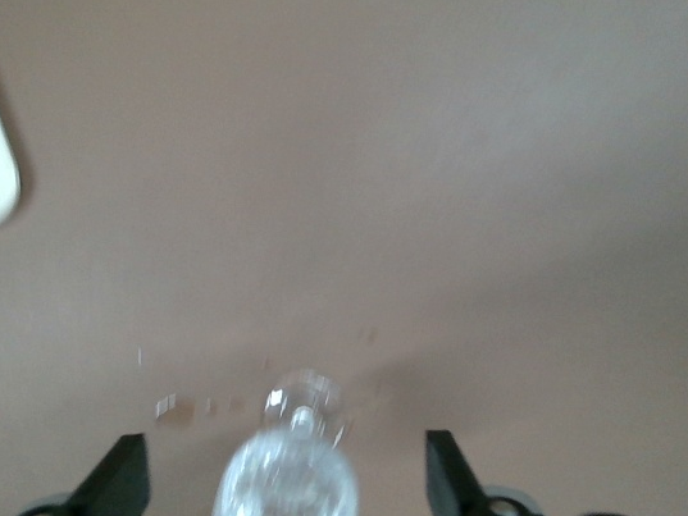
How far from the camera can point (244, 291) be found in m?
0.415

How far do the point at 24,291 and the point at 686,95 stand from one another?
0.575 m

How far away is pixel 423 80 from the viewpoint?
0.411 m

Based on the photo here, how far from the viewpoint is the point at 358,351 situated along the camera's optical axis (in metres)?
0.417

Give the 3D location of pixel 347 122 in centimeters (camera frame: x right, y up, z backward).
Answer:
(0.3, 11.2, -41.1)

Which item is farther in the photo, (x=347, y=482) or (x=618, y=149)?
(x=618, y=149)

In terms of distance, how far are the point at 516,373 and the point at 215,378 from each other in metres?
0.253

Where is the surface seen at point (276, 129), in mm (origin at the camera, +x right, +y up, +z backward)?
(-57, 106, -411)

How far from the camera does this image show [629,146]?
16.27 inches

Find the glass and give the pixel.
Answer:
(286,499)

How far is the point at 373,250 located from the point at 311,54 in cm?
17.0

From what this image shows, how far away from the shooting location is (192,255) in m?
0.413

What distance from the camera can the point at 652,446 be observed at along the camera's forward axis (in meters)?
0.422

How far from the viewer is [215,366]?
1.367ft

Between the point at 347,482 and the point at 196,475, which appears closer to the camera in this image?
the point at 347,482

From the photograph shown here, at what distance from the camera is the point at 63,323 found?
41.4 cm

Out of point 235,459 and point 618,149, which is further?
point 618,149

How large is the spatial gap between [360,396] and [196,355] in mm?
144
